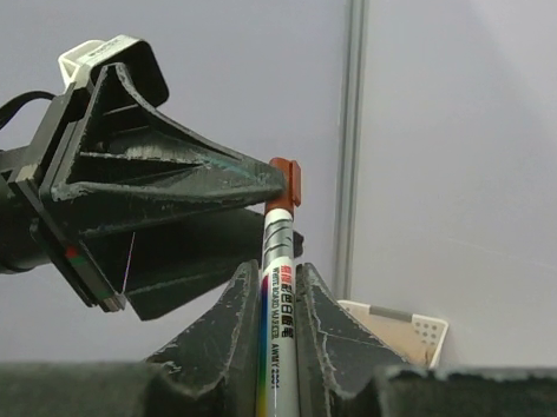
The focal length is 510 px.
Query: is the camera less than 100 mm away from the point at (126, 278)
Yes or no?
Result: No.
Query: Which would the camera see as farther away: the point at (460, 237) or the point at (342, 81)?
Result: The point at (342, 81).
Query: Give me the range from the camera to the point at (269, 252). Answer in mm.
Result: 155 mm.
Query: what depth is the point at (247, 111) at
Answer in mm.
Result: 862 mm.
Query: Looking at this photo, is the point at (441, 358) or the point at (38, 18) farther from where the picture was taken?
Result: The point at (441, 358).
